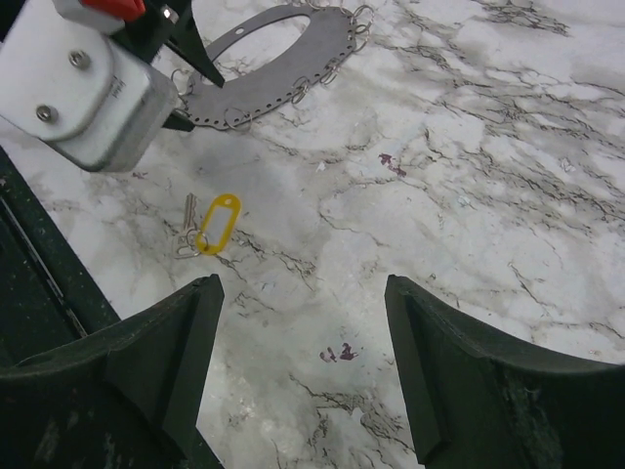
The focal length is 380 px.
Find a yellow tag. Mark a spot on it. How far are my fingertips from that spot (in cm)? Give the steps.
Where the fingertips would meet: at (300, 287), depth: about 14.9 cm
Yellow tag: at (218, 225), depth: about 27.4 cm
Forward = object depth - fingertip depth = 27.4 - 14.9 = 12.5 cm
Right of the fingertips: about -6.4 cm
Down from the fingertips: about -2.8 cm
Straight-line distance = sqrt(forward^2 + right^2 + down^2) = sqrt(12.5^2 + (-6.4)^2 + (-2.8)^2) = 14.3 cm
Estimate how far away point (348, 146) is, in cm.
28.2
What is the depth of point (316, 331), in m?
0.231
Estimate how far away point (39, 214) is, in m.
0.335
